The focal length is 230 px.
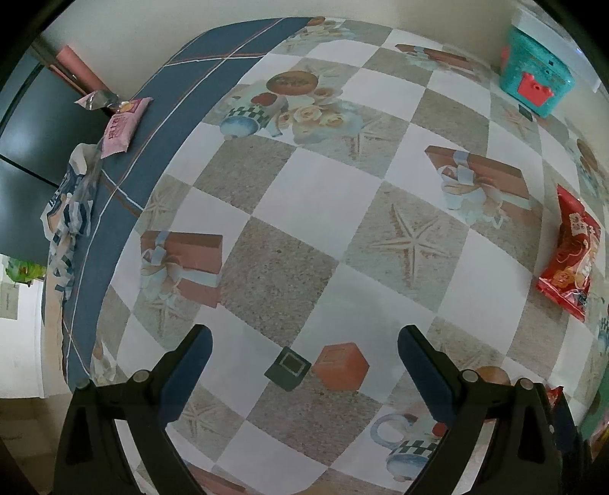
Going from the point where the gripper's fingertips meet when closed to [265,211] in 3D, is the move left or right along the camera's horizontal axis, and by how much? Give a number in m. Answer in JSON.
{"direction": "left", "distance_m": 0.025}

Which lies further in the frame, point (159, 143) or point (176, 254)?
point (159, 143)

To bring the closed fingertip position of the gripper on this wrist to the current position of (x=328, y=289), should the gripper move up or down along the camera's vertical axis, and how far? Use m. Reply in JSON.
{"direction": "up", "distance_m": 0.018}

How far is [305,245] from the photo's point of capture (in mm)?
141

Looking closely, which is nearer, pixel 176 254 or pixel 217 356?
pixel 217 356

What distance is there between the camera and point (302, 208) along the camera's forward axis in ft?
0.48

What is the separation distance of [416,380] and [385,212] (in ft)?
0.32

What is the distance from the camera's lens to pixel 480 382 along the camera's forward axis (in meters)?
0.06

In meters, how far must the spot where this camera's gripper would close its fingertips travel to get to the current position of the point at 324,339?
0.02

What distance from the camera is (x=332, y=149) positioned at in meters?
0.15

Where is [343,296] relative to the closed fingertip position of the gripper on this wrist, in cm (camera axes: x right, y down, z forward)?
(2.3, -1.5, 0.1)

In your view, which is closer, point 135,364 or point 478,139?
point 478,139

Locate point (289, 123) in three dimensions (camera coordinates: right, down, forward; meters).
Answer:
(-0.011, -0.110, 0.163)

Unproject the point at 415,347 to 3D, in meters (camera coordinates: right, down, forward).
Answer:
(0.048, 0.037, 0.088)

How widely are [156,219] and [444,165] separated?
9.15 inches

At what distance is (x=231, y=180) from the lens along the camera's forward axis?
162mm

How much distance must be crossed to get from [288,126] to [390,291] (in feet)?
0.47

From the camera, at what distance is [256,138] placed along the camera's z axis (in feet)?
0.54

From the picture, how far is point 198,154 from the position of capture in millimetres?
176

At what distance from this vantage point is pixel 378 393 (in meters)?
0.12

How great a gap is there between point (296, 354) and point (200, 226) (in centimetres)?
11.2

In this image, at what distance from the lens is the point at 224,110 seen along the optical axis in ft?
0.60

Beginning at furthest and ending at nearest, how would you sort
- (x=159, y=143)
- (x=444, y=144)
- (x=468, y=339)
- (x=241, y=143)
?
(x=159, y=143) > (x=241, y=143) > (x=444, y=144) > (x=468, y=339)

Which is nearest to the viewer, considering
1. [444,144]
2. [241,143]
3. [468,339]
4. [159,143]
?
[468,339]

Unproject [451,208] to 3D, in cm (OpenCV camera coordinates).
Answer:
(9.6, -3.4, 12.7)

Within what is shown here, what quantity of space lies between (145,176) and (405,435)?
310 mm
